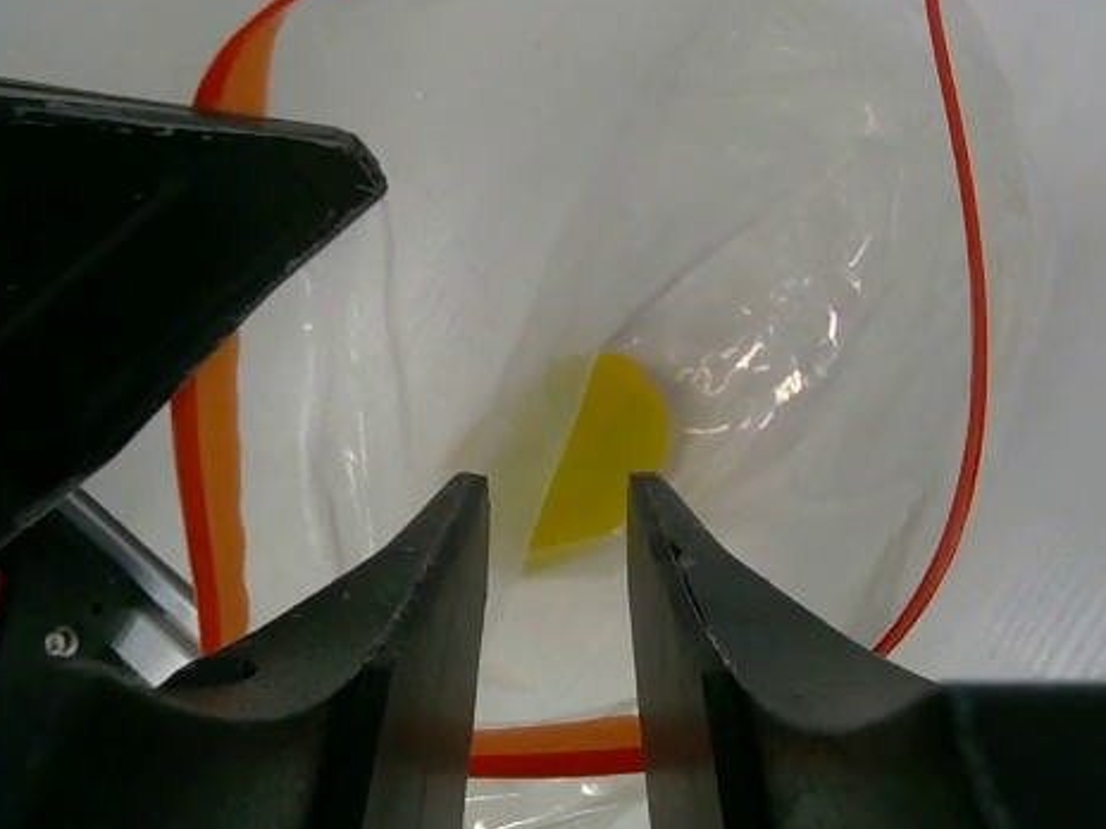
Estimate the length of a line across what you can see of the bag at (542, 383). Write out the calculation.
True span: about 34.5 cm
Edges: (178, 451), (1038, 292)
Span in the image = sqrt((1038 - 178)^2 + (451 - 292)^2) = 875 px
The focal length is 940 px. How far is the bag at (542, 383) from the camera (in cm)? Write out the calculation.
Depth = focal length * true span / span in the image = 940 * 34.5 / 875 = 37.1 cm
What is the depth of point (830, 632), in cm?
8.6
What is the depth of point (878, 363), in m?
0.330
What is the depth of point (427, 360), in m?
0.375
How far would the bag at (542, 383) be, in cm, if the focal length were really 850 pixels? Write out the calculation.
Depth = focal length * true span / span in the image = 850 * 34.5 / 875 = 33.5 cm
